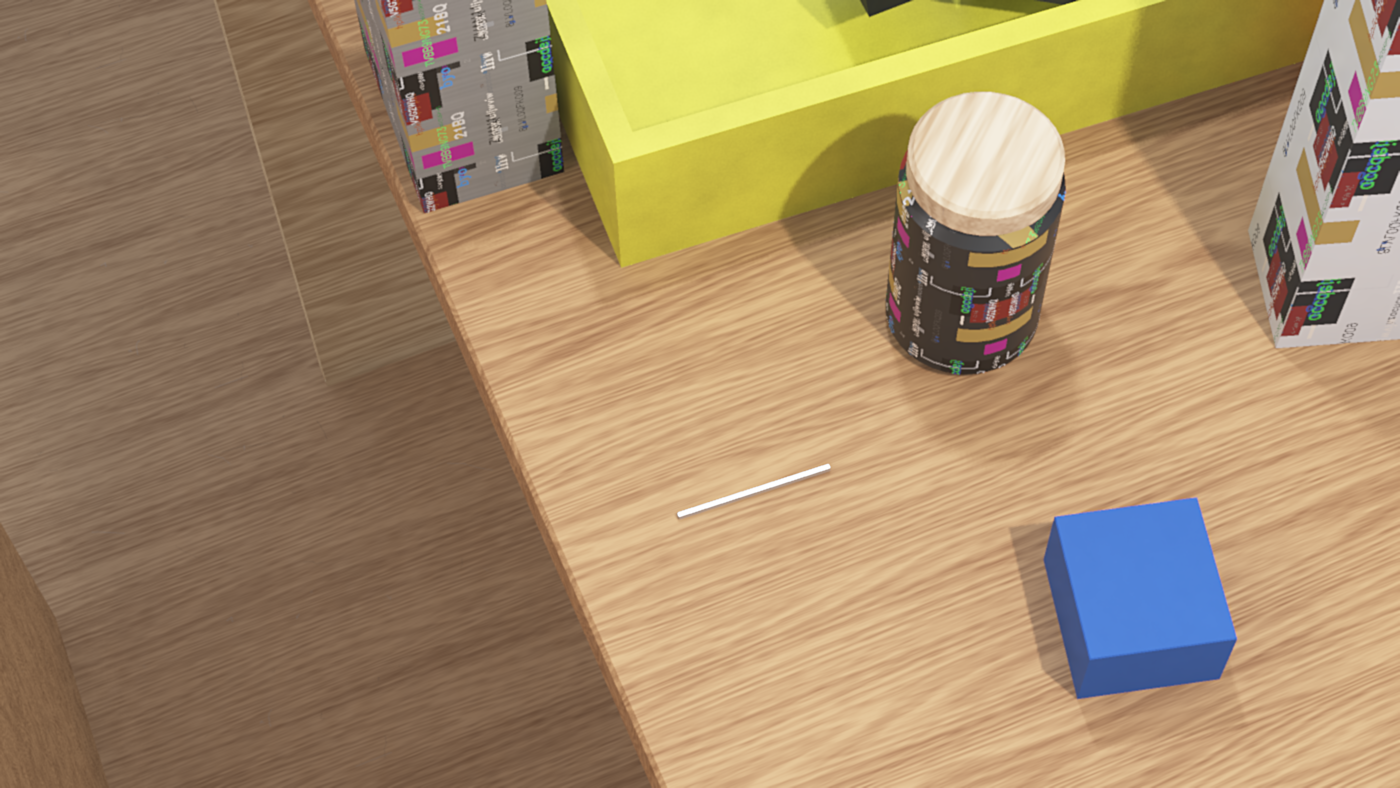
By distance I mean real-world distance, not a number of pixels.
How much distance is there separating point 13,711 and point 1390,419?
2.966 feet

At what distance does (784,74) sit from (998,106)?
0.172m

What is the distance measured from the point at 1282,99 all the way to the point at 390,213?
99.9cm

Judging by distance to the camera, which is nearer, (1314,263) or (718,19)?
(1314,263)

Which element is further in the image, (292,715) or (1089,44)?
(292,715)

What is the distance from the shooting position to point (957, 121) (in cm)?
90.0

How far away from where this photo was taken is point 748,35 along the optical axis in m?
1.065

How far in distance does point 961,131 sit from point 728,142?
106 mm

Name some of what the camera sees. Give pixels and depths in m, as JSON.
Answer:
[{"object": "jar", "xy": [974, 232], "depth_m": 0.888}]

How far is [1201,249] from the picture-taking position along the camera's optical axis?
3.308 feet

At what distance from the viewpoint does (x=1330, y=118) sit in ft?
2.903

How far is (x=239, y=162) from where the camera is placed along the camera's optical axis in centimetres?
220.2

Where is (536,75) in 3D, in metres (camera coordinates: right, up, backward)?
(-0.066, 0.129, -0.969)

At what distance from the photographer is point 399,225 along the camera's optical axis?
75.91 inches

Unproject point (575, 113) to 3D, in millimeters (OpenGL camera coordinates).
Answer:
(-52, 117, -1000)

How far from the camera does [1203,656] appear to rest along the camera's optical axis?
0.887 m

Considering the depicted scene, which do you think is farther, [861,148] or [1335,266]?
[861,148]

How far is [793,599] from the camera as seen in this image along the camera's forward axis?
3.046 ft
